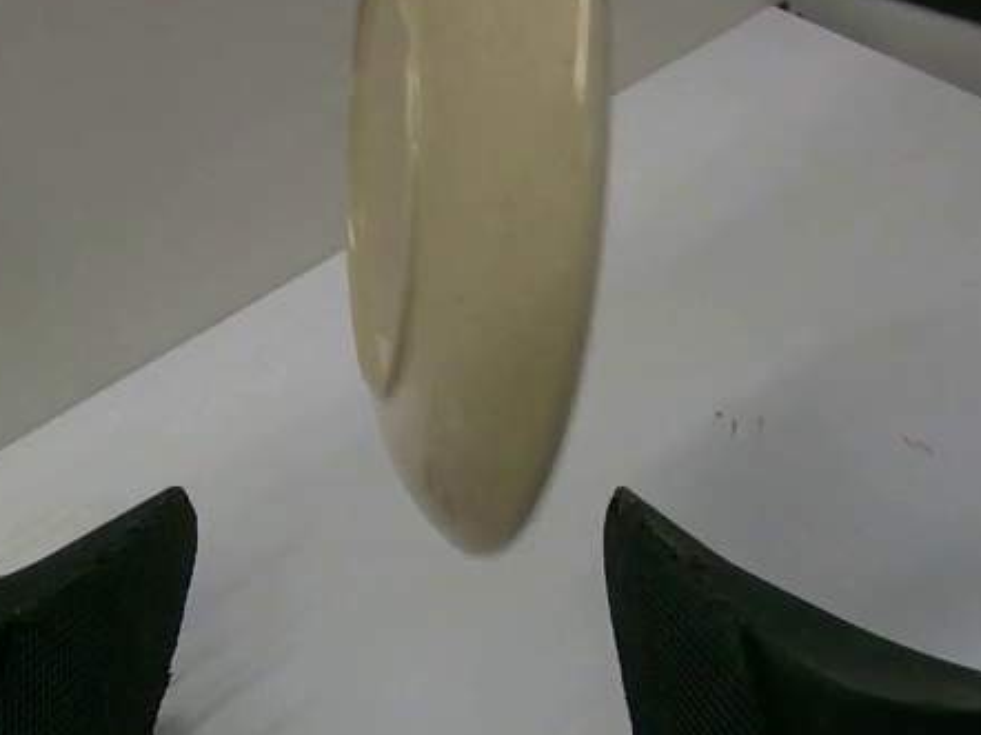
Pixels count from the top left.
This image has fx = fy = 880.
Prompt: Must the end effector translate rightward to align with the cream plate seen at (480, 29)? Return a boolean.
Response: true

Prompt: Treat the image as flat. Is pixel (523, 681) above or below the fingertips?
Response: below

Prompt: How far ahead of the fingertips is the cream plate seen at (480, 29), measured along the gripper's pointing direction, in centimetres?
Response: roughly 2.9 cm

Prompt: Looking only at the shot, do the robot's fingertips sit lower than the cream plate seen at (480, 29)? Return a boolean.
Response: true

